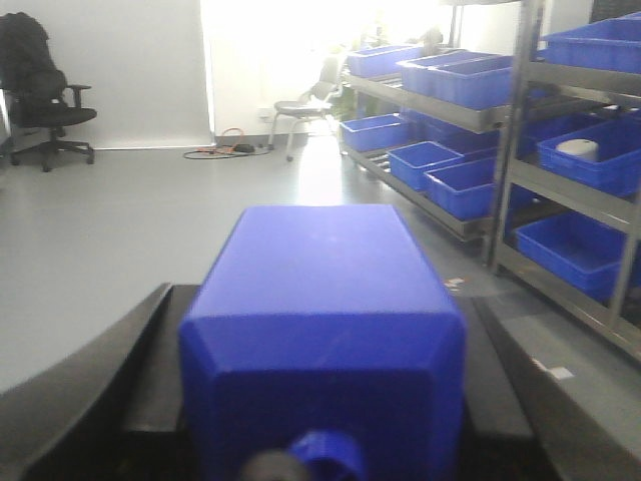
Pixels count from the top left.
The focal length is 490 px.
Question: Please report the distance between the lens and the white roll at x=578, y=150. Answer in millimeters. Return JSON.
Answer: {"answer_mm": 1869}

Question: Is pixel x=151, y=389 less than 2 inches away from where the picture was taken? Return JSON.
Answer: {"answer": false}

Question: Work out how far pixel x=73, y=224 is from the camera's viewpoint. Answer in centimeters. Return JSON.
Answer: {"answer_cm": 278.5}

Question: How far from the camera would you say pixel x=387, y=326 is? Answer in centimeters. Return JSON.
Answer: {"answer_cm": 7.2}

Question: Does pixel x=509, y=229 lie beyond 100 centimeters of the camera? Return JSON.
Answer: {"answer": true}

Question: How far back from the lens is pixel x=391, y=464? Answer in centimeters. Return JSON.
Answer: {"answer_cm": 7.1}

